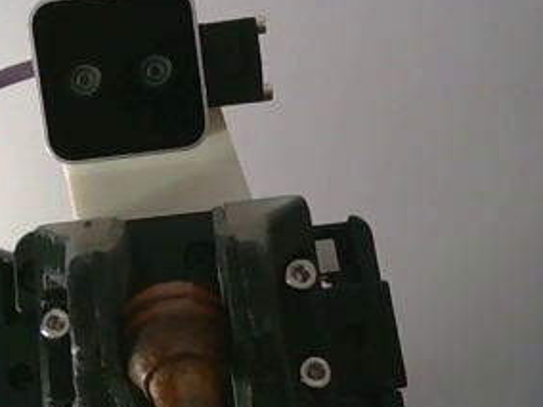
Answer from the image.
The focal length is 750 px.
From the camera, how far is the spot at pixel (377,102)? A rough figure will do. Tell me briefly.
Roughly 653 millimeters.
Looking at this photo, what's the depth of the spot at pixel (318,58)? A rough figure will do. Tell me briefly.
Roughly 648 millimeters from the viewpoint.
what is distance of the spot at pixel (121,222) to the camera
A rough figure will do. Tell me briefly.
About 151 millimeters.
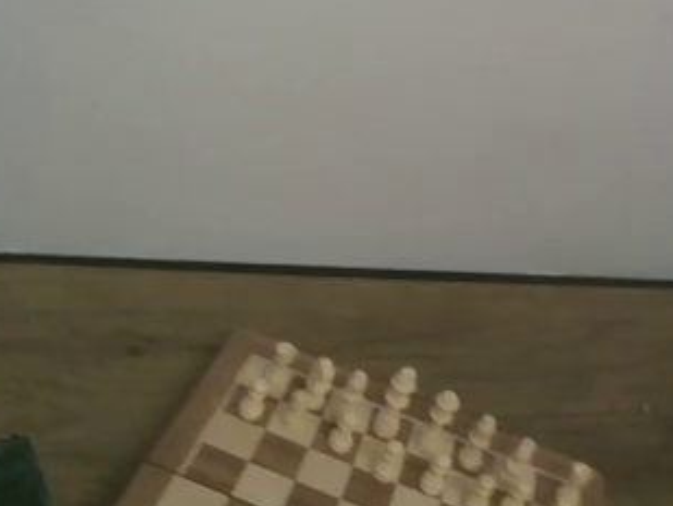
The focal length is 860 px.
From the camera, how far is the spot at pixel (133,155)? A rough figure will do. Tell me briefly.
Roughly 690 millimeters.
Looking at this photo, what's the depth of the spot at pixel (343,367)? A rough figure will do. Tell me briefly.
Roughly 681 millimeters from the viewpoint.
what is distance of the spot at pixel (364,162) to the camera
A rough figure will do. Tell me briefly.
About 753 millimeters.
